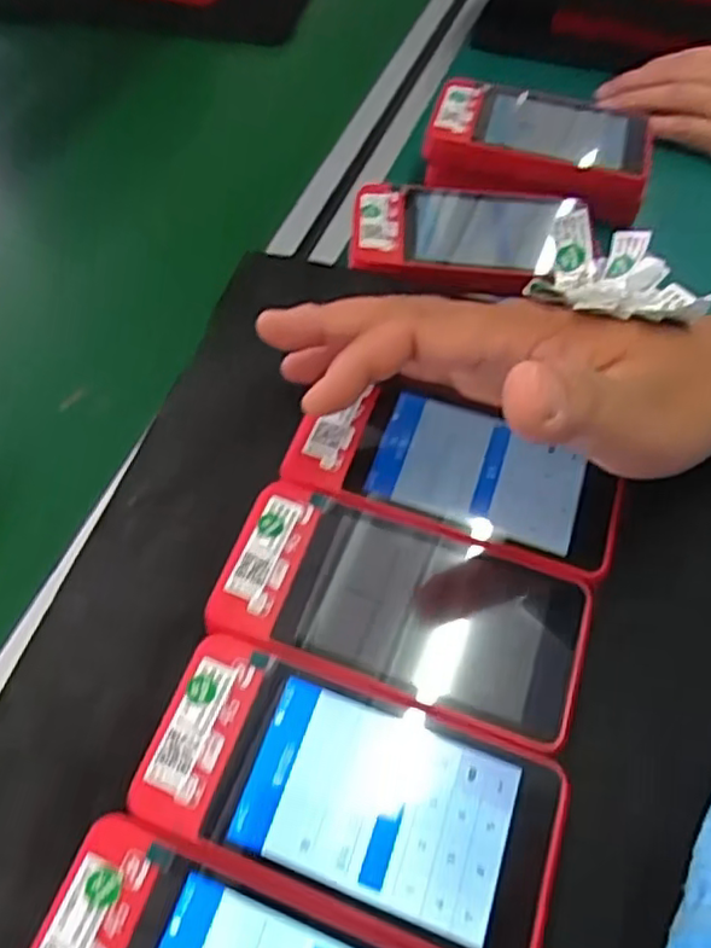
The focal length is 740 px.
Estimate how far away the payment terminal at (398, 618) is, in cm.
25.5
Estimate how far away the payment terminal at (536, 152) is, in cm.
42.6
